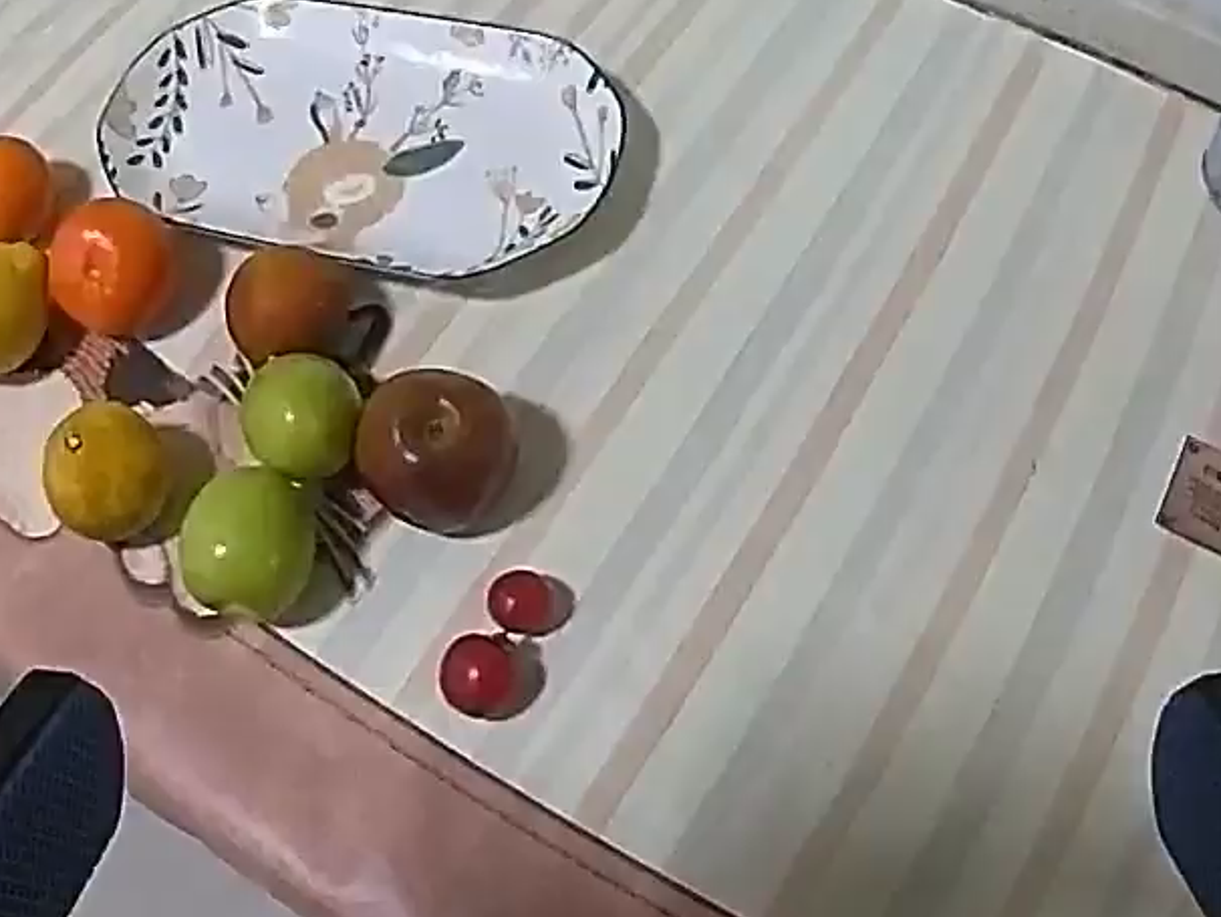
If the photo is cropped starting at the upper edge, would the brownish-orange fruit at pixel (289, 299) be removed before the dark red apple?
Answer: yes
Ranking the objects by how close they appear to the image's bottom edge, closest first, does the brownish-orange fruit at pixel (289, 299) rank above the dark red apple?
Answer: no
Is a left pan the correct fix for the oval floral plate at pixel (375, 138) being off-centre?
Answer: yes
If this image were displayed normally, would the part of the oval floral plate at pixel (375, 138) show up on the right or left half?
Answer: left
